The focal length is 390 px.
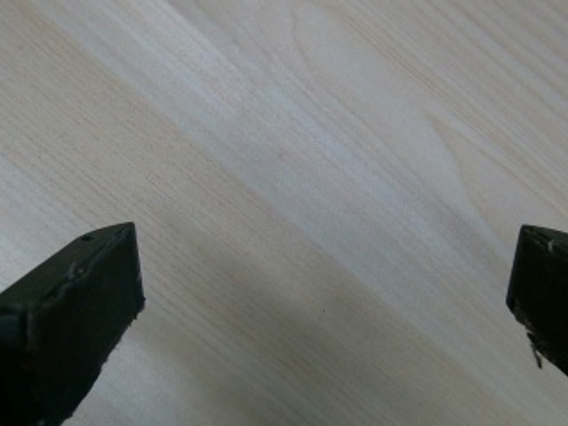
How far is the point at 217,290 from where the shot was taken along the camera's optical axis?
0.13 meters

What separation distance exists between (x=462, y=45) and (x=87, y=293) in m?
0.17

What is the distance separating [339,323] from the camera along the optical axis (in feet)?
0.44

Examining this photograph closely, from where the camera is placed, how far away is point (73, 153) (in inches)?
5.10

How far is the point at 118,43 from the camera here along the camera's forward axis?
138 millimetres

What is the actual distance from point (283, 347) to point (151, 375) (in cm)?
4.2

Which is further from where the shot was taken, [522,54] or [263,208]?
[522,54]

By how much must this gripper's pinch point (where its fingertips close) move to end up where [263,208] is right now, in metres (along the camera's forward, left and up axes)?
(0.024, 0.018, 0.008)

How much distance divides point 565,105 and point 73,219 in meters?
0.20

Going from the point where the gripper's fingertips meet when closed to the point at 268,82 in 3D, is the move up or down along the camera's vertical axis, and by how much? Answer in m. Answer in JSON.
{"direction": "up", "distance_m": 0.055}

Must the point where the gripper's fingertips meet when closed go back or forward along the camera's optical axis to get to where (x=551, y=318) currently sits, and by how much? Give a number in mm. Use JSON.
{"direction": "back", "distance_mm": 36}

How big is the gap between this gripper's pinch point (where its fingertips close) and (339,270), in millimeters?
29

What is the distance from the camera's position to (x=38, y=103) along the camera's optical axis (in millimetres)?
131

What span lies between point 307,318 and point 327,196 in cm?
4.4

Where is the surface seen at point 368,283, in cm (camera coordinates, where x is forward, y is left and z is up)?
(13.7, -3.0, -2.5)

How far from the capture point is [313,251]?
5.35 inches

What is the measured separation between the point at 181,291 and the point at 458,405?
0.341 feet

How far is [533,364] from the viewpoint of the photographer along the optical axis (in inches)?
5.55

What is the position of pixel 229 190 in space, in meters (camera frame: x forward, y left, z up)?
(0.135, 0.019, 0.008)

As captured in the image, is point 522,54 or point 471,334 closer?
point 471,334

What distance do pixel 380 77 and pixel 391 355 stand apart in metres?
0.10

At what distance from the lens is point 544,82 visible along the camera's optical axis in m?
0.16

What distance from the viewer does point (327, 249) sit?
0.14 m

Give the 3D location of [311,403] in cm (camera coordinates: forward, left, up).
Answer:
(12.7, -0.9, -6.3)
